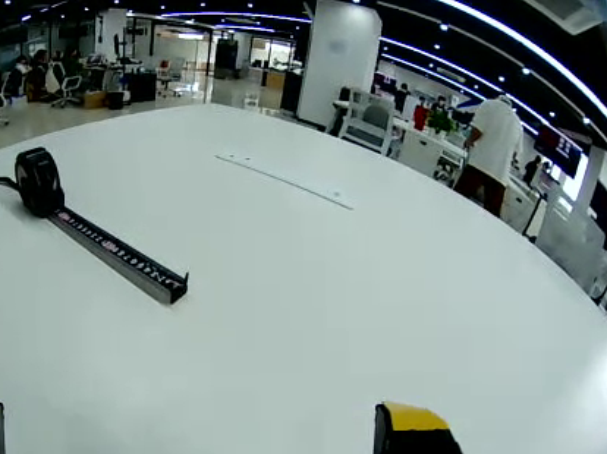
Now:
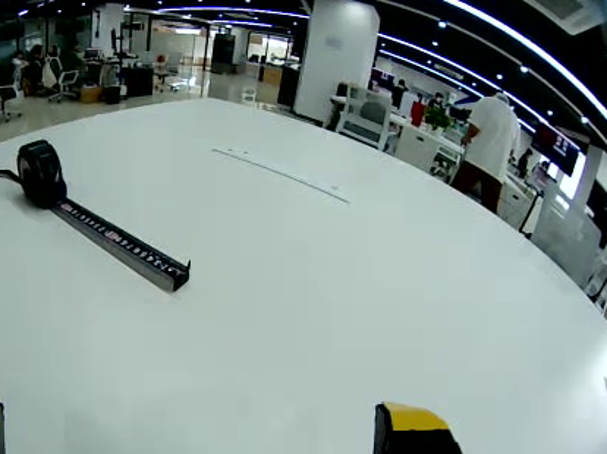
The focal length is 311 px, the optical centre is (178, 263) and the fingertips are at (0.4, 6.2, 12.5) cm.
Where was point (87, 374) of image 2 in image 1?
[82, 386]
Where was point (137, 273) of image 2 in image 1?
[133, 284]
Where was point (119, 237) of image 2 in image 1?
[116, 248]
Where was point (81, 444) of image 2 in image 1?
[80, 451]
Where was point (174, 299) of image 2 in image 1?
[172, 312]
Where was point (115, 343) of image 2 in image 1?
[110, 356]
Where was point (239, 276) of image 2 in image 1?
[239, 285]
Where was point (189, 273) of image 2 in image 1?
[187, 285]
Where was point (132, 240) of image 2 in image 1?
[129, 251]
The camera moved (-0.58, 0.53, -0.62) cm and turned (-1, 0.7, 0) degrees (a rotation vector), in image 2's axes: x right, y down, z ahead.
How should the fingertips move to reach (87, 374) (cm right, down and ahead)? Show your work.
In image 1: (82, 386)
Lens distortion: too large to triangulate
Estimated depth: about 22.7 cm
Right of the camera: about -7.1 cm
Down from the camera: about 8.7 cm
Offset = (right, down, depth) - fingertips = (-7.1, 8.7, 22.7) - (0.4, 6.2, 12.5) = (-7.5, 2.5, 10.2) cm
Would closing now pinch that exact spot? no
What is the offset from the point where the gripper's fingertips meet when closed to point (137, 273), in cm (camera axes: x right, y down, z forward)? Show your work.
In image 1: (133, 284)
Lens distortion: small
Without the rotation = (133, 284) rotated by (1, -0.7, 0) degrees = (129, 279)
Disparity in x = 129 - 137 = -8 px, too small to triangulate
Estimated depth: about 32.2 cm
Right of the camera = (x - centre x) * depth / focal length = (137 - 178) * 32.2 / 311 = -4.2 cm
Down from the camera = (y - centre y) * depth / focal length = (273 - 263) * 32.2 / 311 = 1.0 cm
Offset = (right, down, depth) - fingertips = (-4.2, 1.0, 32.2) - (0.4, 6.2, 12.5) = (-4.6, -5.2, 19.7) cm
Would closing now pinch that exact spot? no
